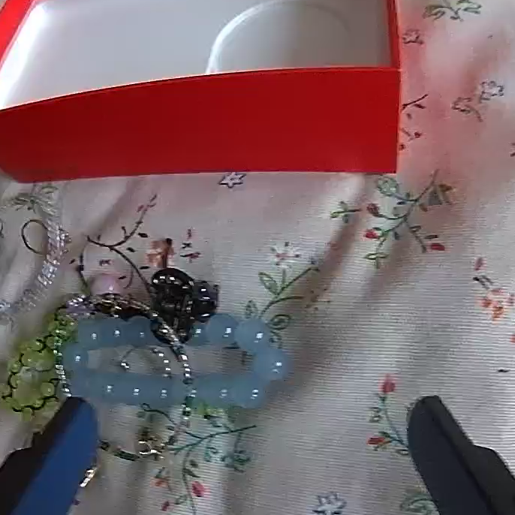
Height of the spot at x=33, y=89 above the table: 34 mm
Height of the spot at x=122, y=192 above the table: 0 mm
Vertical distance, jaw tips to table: 19 mm
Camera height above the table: 149 mm
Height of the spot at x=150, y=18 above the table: 34 mm
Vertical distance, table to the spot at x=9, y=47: 43 mm
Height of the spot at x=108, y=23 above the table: 34 mm
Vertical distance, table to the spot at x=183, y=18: 33 mm
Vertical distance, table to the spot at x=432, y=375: 0 mm
